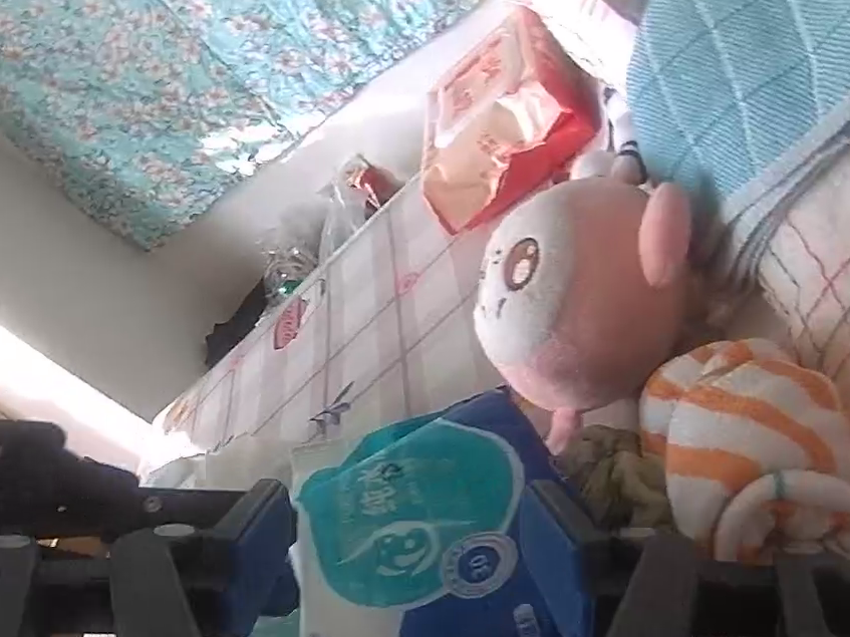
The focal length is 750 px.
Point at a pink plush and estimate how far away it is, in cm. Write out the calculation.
Pixel: (581, 312)
Edges: (490, 362), (691, 222)
Size in pixels = sqrt((691 - 490)^2 + (362 - 222)^2) = 245 px
Actual size: about 8.4 cm
Distance from the camera = focal length * actual size / size in pixels = 750 * 8.4 / 245 = 25.7 cm
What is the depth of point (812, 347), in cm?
17.2
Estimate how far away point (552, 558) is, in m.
0.10
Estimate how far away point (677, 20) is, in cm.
22.4
